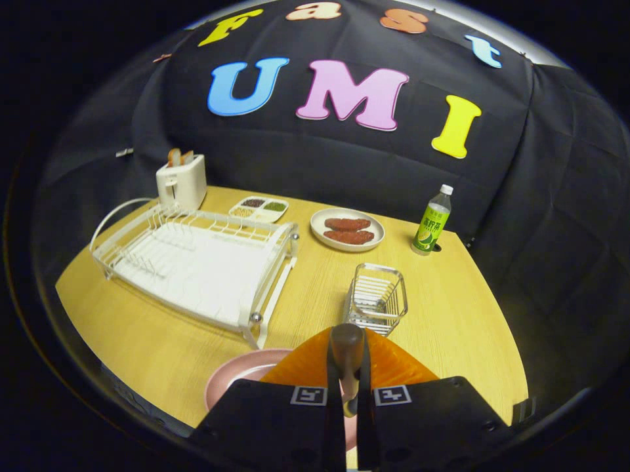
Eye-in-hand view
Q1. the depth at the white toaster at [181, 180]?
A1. approx. 49.4 cm

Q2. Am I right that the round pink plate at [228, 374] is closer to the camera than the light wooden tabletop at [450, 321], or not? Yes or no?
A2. yes

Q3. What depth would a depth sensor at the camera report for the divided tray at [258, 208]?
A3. approx. 61.7 cm

